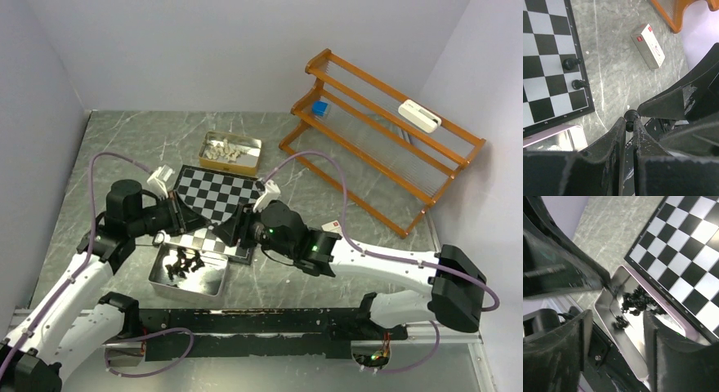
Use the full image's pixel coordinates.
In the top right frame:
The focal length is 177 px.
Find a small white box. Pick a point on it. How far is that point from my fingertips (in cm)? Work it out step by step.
Where the fingertips would meet: at (630, 119), depth ≈ 14.9 cm
Small white box: at (648, 44), depth ≈ 45.8 cm
Forward = object depth - fingertip depth = 45.8 - 14.9 = 30.9 cm
Right of the fingertips ≈ 3.3 cm
Down from the fingertips ≈ -15.9 cm
Total distance = √(forward² + right² + down²) = √(30.9² + 3.3² + (-15.9)²) = 34.9 cm
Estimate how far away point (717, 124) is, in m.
0.15
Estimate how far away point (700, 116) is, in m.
0.21
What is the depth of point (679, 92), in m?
0.19
